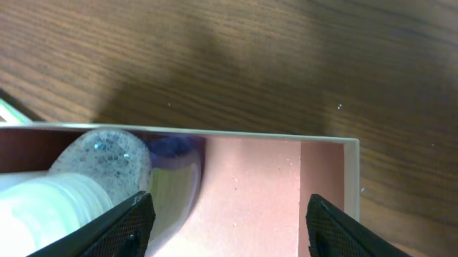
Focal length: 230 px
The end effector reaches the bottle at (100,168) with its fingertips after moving 59 millimeters to the left, 9 millimeters up and 18 millimeters forward.
